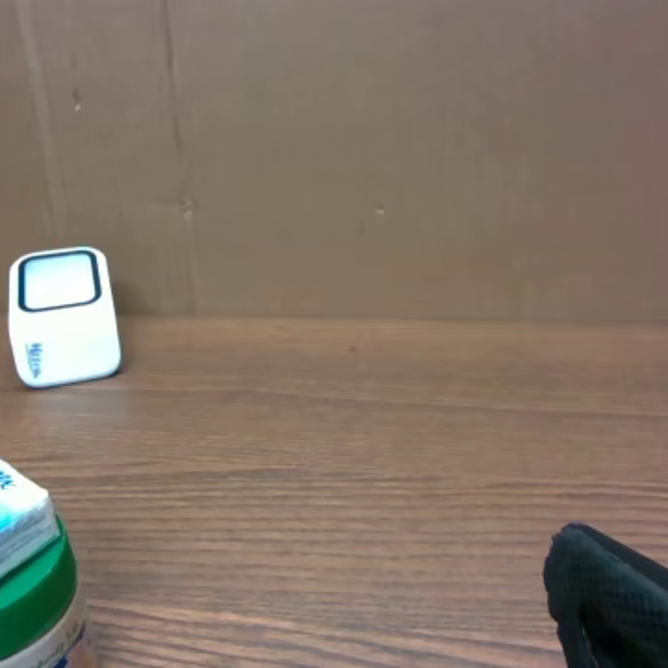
What distance is the container @ [19, 628] from the robot's fingertips (cm)? Format: JSON Answer: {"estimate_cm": 17.2}
